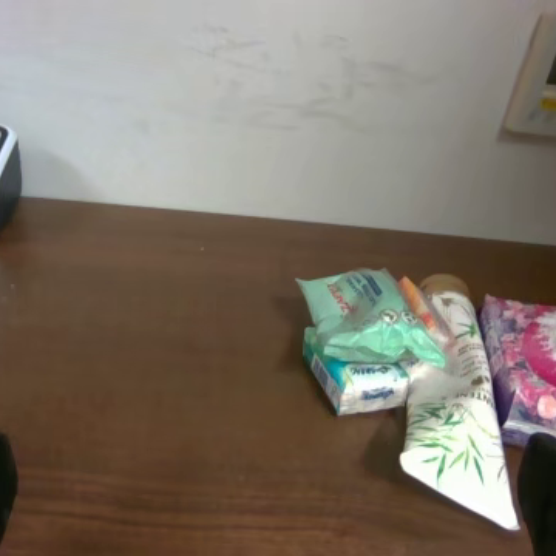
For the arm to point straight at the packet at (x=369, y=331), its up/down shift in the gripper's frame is 102 millimetres down.
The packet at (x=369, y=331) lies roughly 253 millimetres from the fingertips.
